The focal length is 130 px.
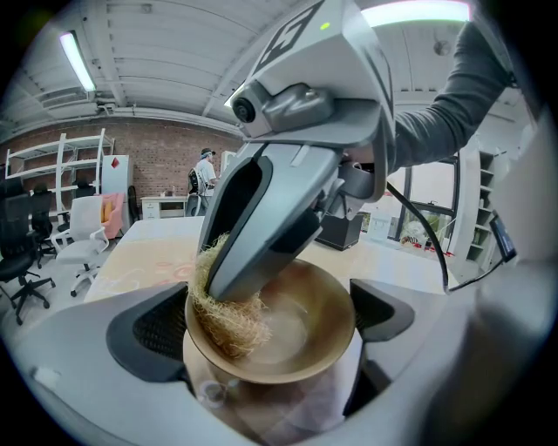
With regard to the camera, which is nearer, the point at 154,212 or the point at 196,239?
the point at 196,239

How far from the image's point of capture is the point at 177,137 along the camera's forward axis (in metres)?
2.34

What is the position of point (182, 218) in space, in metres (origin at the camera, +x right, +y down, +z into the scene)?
(-0.380, -0.011, 0.474)

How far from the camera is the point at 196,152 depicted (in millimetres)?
2752

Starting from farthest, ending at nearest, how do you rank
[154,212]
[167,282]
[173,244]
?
[154,212] → [173,244] → [167,282]

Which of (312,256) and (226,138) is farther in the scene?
(226,138)

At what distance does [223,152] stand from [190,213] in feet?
6.34

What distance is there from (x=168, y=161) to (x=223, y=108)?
1763mm

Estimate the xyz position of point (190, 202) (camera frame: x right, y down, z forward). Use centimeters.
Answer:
(-169.7, -36.8, 235.2)

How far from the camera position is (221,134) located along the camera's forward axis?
303.0 centimetres

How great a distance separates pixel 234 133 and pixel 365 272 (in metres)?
4.11

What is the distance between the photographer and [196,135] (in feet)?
8.63

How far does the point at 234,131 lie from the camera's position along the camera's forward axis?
120.31 inches

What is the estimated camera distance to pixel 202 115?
7.832ft

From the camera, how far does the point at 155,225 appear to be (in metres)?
0.34

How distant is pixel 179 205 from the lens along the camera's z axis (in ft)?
8.47

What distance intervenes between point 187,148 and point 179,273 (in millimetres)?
3617

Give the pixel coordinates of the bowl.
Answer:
(304, 307)
